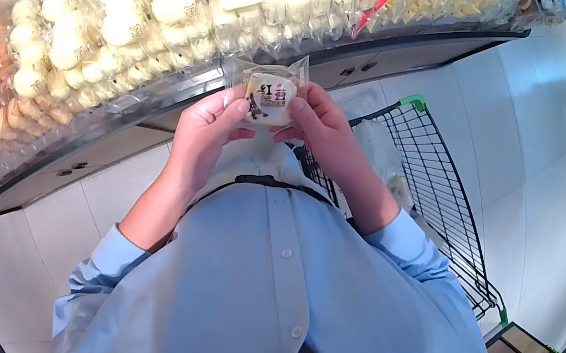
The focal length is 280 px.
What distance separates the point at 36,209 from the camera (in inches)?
52.79

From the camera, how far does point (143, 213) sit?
30.8 cm

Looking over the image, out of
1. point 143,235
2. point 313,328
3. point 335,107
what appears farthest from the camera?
point 335,107

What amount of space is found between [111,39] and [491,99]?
2.133 m

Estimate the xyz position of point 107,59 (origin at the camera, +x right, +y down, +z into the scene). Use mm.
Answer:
(-286, -199, 369)

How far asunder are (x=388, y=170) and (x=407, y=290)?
0.608 m

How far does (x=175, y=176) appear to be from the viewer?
308 millimetres

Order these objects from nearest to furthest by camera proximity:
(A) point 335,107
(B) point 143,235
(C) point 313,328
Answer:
(C) point 313,328, (B) point 143,235, (A) point 335,107

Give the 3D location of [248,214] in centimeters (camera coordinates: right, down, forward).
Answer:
(-4.0, 4.4, 32.0)

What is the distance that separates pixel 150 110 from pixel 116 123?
0.400 feet

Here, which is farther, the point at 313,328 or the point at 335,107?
the point at 335,107

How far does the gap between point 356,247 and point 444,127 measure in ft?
5.297

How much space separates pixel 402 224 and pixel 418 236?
0.036 meters

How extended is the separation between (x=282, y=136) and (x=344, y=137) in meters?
0.094

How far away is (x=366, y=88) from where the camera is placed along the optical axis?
142.3cm

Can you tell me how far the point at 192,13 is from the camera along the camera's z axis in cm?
33.3

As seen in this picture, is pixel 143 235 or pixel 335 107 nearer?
pixel 143 235

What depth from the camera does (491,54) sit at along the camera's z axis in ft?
5.006

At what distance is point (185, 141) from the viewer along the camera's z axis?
30.8cm

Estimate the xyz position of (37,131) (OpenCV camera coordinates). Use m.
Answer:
(-0.522, -0.106, 0.422)

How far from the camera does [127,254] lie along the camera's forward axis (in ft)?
0.988

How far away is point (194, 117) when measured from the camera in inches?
12.45
